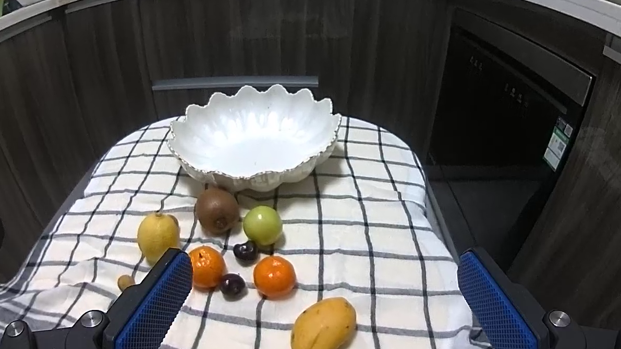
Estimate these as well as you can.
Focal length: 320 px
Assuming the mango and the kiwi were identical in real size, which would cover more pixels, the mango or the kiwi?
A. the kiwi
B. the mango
B.
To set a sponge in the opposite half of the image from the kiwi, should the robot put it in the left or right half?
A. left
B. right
B.
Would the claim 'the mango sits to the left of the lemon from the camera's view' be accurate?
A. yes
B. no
B.
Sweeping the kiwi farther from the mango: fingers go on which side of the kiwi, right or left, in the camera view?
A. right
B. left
A.
